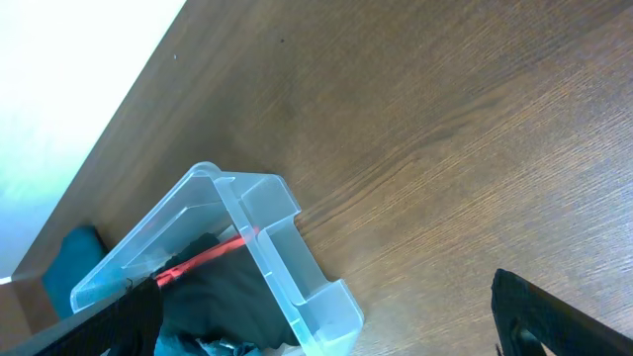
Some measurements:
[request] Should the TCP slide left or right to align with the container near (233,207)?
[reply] left
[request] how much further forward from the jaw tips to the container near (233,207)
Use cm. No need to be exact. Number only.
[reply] 21
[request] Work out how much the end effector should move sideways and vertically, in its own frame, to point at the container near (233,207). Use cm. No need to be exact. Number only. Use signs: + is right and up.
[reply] -8, -9
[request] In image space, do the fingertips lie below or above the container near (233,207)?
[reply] below
